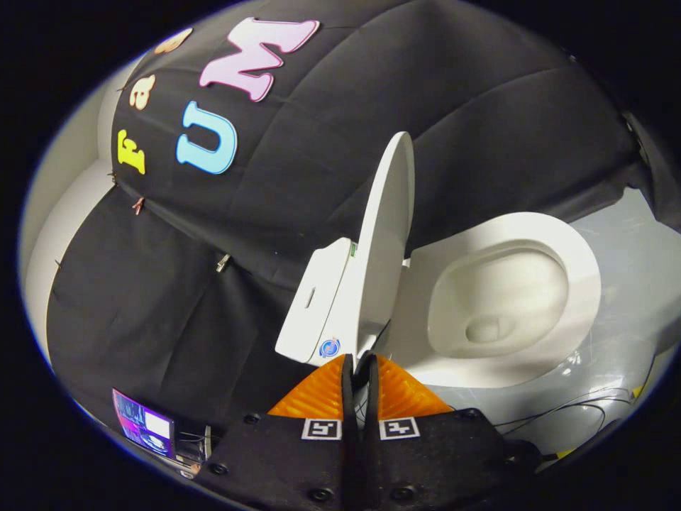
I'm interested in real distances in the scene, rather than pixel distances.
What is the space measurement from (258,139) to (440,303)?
2.559 ft

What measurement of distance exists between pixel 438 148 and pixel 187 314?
1.346 meters

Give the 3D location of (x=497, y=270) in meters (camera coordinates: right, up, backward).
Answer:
(0.340, -0.033, -0.423)

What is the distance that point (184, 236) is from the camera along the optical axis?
3.725 feet

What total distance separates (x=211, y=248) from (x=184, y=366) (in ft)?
2.532

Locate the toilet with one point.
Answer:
(468,313)

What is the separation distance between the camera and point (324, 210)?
2.884ft

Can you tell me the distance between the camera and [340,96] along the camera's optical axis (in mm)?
476

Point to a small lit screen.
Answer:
(144, 430)

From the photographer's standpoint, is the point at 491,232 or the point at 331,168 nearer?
the point at 491,232

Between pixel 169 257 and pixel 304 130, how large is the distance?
3.398ft

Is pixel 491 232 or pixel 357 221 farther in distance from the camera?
pixel 357 221

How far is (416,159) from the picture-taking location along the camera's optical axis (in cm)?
59.1

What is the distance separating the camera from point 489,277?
1.468 feet

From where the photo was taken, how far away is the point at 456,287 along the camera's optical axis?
49.5cm

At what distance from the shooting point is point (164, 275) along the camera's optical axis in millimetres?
986

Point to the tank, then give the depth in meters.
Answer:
(316, 298), 0.584 meters

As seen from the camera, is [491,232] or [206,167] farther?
[206,167]

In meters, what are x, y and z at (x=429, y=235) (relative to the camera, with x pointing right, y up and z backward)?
(0.334, 0.087, -0.832)

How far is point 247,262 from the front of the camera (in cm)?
127.2
